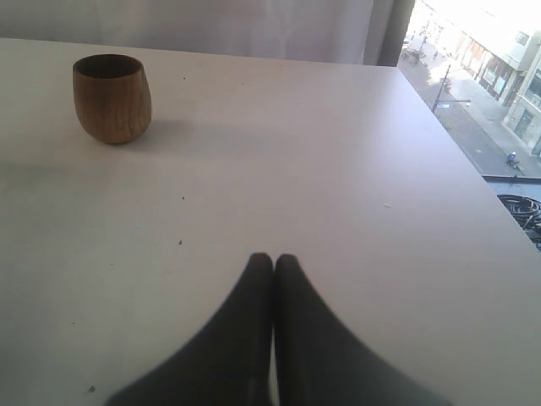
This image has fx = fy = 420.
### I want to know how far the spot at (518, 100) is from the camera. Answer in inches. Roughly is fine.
about 87in

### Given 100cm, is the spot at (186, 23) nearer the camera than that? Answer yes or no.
yes

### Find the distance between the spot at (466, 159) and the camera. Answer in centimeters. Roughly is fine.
about 50cm

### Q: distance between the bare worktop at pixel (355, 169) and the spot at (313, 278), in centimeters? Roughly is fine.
about 17cm

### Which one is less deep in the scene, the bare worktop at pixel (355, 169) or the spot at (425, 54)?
the bare worktop at pixel (355, 169)

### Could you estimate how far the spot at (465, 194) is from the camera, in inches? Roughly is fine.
about 17in

